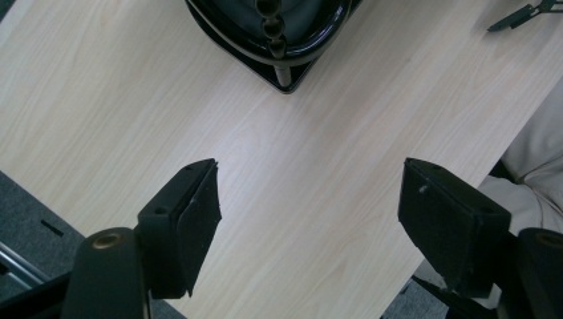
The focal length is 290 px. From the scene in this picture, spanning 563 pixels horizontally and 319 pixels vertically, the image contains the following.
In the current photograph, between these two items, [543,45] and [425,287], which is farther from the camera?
[425,287]

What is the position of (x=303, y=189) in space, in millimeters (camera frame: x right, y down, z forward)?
(25, 35, 343)

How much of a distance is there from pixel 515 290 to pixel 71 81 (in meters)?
0.449

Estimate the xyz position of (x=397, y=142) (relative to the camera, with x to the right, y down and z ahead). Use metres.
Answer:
(0.135, -0.020, 0.336)

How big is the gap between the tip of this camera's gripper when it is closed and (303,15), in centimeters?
18.0

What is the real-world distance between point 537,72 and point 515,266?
14.82 inches

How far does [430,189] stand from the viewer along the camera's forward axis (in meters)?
0.083

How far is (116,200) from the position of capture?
1.165ft

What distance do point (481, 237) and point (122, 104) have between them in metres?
0.386

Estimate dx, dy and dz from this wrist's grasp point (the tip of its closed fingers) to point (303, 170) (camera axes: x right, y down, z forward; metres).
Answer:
(0.016, 0.006, 0.229)

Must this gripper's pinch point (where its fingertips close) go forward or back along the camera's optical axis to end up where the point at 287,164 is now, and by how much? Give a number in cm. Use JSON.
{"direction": "forward", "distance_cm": 23.0}

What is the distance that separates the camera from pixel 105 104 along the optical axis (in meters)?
0.355

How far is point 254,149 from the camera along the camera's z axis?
34.6cm

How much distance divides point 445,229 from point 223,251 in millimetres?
309

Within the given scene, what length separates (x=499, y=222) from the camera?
6.5 cm

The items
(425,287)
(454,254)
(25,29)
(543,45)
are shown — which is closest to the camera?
(454,254)

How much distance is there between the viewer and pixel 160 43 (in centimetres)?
35.1

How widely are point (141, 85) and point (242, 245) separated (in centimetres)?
23.1

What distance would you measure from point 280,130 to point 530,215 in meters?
0.366

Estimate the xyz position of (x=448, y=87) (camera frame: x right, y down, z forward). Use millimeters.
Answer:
(193, -84, 332)

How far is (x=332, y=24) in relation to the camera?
0.235m

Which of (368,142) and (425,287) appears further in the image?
(425,287)

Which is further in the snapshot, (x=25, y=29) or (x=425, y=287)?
(x=425, y=287)

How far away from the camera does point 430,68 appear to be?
33.4cm

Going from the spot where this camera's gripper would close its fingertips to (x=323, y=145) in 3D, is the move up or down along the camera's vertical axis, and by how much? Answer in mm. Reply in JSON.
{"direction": "up", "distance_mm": 24}

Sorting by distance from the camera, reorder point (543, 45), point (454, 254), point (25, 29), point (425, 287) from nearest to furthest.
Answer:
point (454, 254), point (543, 45), point (25, 29), point (425, 287)

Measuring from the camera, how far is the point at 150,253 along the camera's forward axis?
67mm
